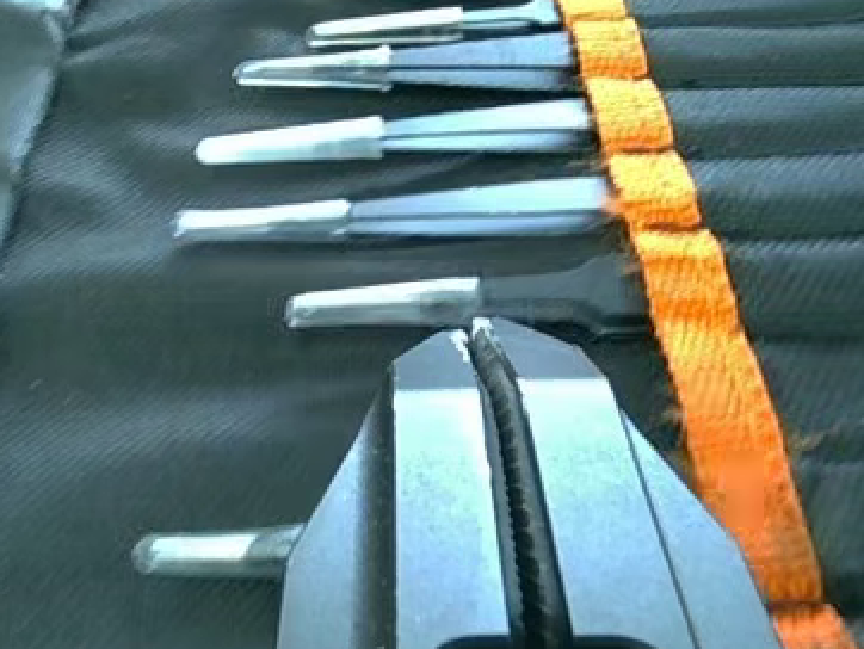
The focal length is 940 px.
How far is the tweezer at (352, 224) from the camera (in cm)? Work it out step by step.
True size ≈ 5.6 cm
Opposite edges: (178, 240), (603, 202)
Size in the image = √((603 − 178)² + (240 − 202)²) = 427 px
Distance from the camera = focal length × true size / size in the image = 940 × 5.6 / 427 = 12.3 cm
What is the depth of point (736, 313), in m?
0.109
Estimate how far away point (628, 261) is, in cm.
11.5
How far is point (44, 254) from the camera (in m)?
0.126
